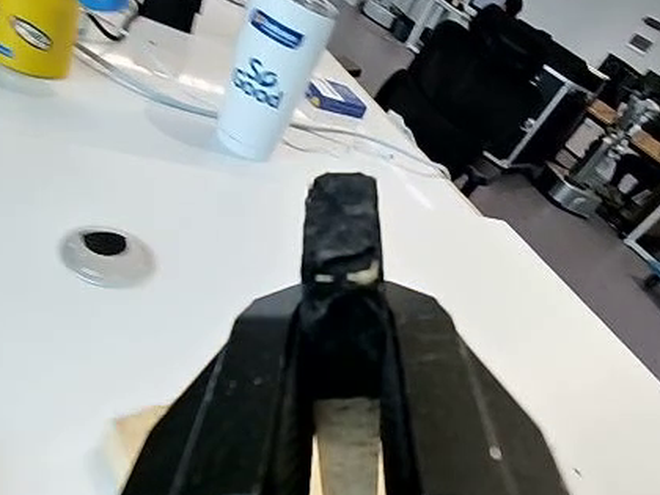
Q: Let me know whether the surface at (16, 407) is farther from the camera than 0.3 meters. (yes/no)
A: no
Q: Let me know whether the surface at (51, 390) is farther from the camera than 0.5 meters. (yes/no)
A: no
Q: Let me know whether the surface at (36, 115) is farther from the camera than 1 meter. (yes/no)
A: no
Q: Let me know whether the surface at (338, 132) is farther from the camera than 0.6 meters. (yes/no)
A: yes
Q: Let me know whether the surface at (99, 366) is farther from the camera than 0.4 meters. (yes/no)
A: no
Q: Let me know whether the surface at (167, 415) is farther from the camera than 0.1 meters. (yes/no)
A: no
